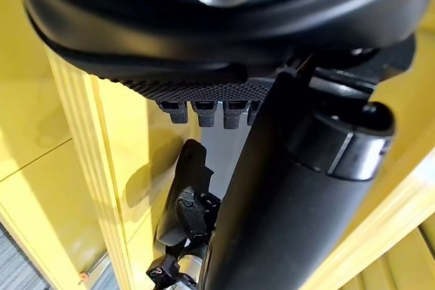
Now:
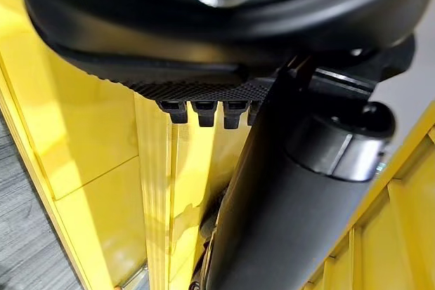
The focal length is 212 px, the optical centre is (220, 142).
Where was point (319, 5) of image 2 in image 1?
on the gripper
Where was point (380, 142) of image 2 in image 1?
on the gripper
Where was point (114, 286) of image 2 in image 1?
[80, 273]
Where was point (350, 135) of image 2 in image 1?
on the gripper
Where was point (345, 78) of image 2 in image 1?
moved
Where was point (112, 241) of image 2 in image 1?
[68, 228]
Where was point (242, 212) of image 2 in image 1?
on the gripper
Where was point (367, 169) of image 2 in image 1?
on the gripper
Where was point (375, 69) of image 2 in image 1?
on the gripper
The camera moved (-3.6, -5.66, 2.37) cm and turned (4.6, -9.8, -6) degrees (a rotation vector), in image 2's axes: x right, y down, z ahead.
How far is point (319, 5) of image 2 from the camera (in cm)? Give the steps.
Match in image 1: it moves with the camera, so can't triangulate
Depth by eye ≈ 4.3 cm
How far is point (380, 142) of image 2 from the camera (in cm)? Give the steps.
Match in image 1: it moves with the camera, so can't triangulate
Depth by eye ≈ 5.3 cm
